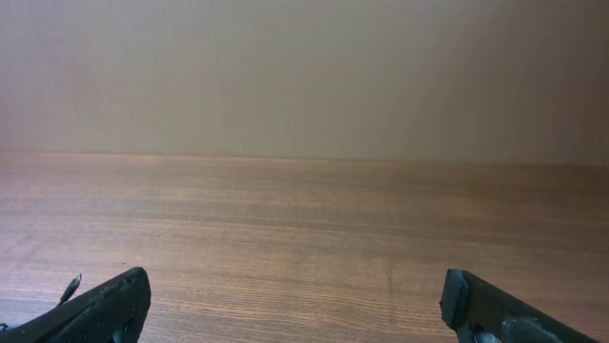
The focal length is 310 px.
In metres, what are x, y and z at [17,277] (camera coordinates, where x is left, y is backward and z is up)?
(0.324, -0.349, -0.122)

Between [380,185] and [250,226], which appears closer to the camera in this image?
[250,226]

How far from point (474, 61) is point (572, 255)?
32.4 cm

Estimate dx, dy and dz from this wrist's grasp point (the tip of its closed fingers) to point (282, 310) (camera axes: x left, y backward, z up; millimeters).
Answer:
(19, -209, -103)

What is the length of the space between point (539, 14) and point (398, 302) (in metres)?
0.491

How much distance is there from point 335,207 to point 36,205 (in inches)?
18.70

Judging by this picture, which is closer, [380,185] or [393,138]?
[380,185]

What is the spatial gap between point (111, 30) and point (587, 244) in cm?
80.4

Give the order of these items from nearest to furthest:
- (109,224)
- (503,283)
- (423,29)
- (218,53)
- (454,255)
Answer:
(503,283)
(454,255)
(109,224)
(423,29)
(218,53)

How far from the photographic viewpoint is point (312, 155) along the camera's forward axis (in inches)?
24.70

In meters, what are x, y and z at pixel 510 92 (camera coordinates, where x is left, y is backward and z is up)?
(-0.362, -0.530, 0.135)

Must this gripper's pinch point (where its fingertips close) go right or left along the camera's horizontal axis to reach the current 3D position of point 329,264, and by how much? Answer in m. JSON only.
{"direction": "right", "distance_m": 0.033}

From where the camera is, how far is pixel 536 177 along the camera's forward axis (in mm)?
533

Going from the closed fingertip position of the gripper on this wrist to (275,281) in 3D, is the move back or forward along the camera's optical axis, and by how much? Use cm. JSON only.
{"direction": "forward", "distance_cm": 24.2}

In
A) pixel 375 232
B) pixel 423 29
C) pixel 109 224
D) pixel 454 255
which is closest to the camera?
pixel 454 255

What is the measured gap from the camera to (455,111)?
1.825 ft

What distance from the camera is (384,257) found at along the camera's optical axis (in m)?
0.367

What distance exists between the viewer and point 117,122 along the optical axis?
64.3 centimetres

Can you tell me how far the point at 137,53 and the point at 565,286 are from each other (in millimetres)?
723

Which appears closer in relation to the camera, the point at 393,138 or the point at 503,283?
the point at 503,283

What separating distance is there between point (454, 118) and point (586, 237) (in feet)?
0.863

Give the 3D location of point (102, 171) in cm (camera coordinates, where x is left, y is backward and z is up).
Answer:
(38.4, -59.1, -0.2)

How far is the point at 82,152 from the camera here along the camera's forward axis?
68.3 cm

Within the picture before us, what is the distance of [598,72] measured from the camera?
0.499 meters

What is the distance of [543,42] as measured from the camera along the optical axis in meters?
0.489

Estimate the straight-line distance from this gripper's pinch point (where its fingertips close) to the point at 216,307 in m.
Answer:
0.251

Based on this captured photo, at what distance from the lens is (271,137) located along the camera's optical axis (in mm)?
620
